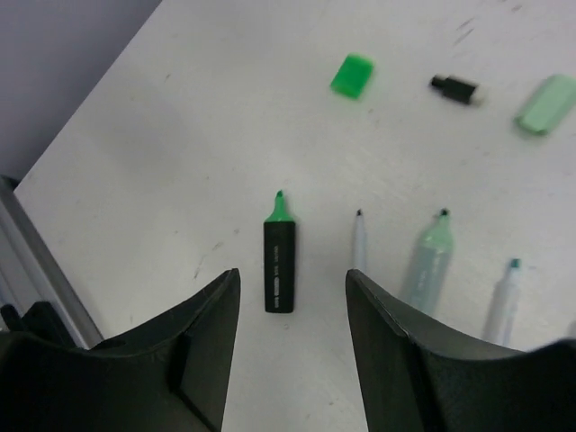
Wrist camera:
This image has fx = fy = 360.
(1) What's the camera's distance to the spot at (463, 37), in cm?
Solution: Approx. 27.8 cm
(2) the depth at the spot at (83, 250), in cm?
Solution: Approx. 37.2 cm
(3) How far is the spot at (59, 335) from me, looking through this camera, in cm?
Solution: Approx. 34.5 cm
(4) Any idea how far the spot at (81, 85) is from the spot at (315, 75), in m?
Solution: Approx. 0.318 m
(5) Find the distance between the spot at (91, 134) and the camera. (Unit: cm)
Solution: Approx. 39.8 cm
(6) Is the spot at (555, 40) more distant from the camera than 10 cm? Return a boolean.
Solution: True
